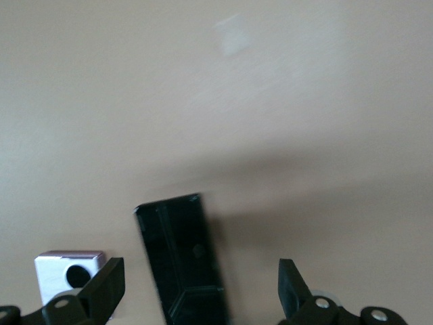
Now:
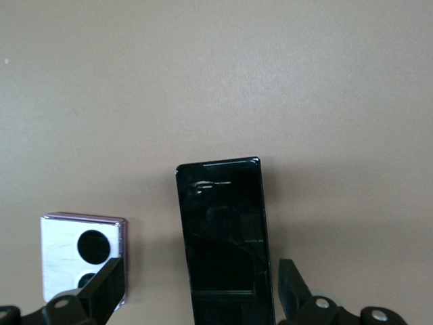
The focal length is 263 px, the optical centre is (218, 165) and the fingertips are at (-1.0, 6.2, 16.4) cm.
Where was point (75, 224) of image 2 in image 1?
[62, 261]
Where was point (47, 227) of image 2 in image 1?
[40, 266]
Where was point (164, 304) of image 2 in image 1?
[143, 316]
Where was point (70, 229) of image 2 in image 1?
[59, 266]
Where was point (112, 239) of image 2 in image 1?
[92, 270]
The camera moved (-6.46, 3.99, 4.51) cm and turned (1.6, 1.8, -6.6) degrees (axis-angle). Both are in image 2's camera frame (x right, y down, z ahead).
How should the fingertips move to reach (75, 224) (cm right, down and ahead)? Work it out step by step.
In image 1: (62, 261)
Lens distortion: small
With the camera's turn undone = (62, 261) rotated by (-1.6, -1.8, 6.6) degrees = (38, 252)
Disparity in x = 38 - 75 = -37 px
Pixels from centre = 38 - 218 = -180 px
Depth = (focal length * move right - pixels from centre * move ahead) / disparity = (263 * (-6.46) - (-180) * 4.51) / (-37) = (-1698.98 - (-811.8)) / (-37) = -887.18 / (-37) = 24.0 cm
Right of the camera ~ -13.2 cm
Down from the camera ~ 5.4 cm
From the fingertips = (right, down, depth) - fingertips = (-13.2, 5.4, 24.0) - (-1.0, 6.2, 16.4) = (-12.2, -0.8, 7.6) cm
If I closed now, would that point be between the fingertips? no
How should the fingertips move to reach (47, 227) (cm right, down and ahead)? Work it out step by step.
In image 1: (40, 266)
Lens distortion: small
With the camera's turn undone = (40, 266) rotated by (-1.6, -1.8, 6.6) degrees = (14, 255)
Disparity in x = 14 - 47 = -33 px
Pixels from centre = 14 - 218 = -204 px
Depth = (focal length * move right - pixels from centre * move ahead) / disparity = (263 * (-6.46) - (-204) * 4.51) / (-33) = (-1698.98 - (-920.04)) / (-33) = -778.94 / (-33) = 23.6 cm
Right of the camera ~ -15.6 cm
Down from the camera ~ 5.7 cm
From the fingertips = (right, down, depth) - fingertips = (-15.6, 5.7, 23.6) - (-1.0, 6.2, 16.4) = (-14.6, -0.5, 7.2) cm
If I closed now, would that point be between the fingertips? no
